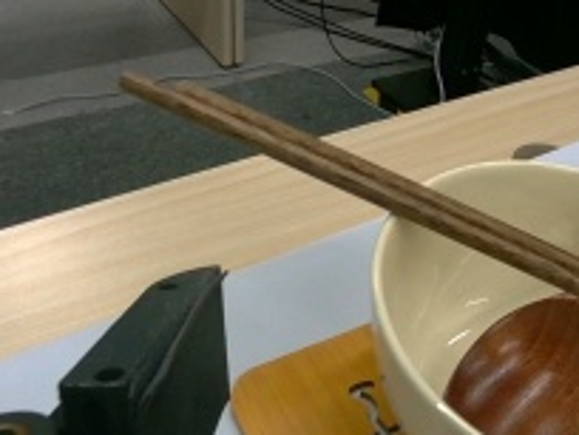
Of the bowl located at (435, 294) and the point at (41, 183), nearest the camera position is the bowl located at (435, 294).
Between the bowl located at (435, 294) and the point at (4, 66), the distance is 168 centimeters.
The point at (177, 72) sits 168 centimeters from the camera.
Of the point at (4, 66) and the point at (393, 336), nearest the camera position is the point at (393, 336).
